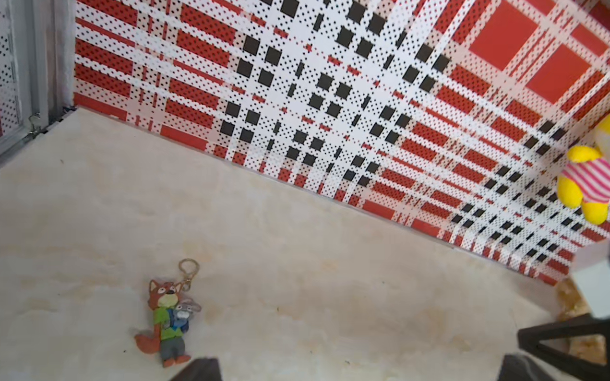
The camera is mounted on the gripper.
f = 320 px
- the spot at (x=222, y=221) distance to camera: 45.7 cm
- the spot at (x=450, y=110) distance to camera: 49.6 cm
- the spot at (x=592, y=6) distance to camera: 37.5 cm
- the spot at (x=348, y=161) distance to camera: 57.8 cm
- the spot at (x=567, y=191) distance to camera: 46.8 cm
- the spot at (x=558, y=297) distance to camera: 51.0 cm
